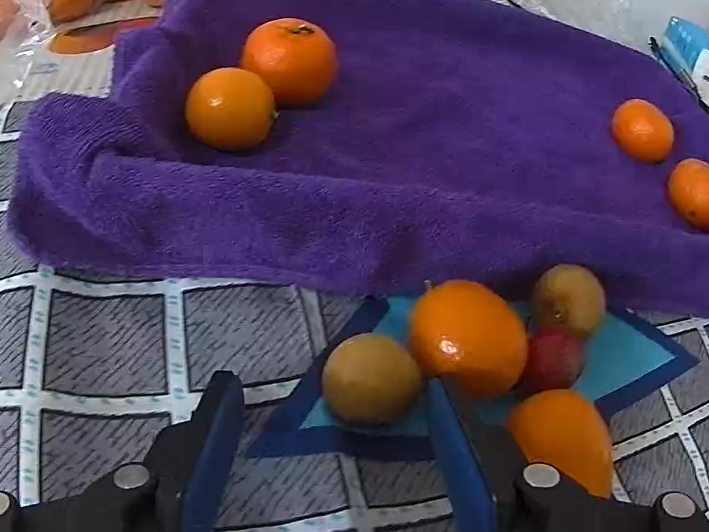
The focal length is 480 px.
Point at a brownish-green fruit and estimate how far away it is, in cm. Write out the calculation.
Location: (371, 380)
Edge pixels: (321, 378), (422, 378)
Apparent size = 422 − 321 = 101 px
Real size ≈ 2.6 cm
Depth = focal length × real size ÷ apparent size = 480 × 2.6 ÷ 101 = 12.4 cm
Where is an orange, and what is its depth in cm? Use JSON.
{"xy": [462, 330], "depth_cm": 12.2}
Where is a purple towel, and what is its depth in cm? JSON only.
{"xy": [458, 149], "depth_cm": 20.6}
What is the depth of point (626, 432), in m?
0.135
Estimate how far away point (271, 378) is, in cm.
13.0
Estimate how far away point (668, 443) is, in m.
0.132
